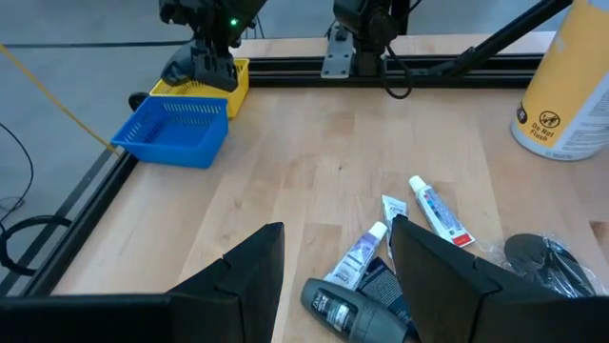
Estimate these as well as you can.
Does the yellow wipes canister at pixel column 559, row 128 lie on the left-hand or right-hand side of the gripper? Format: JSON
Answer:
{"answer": "right"}
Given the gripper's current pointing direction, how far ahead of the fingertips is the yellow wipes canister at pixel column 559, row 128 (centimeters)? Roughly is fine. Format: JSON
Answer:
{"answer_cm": 28}
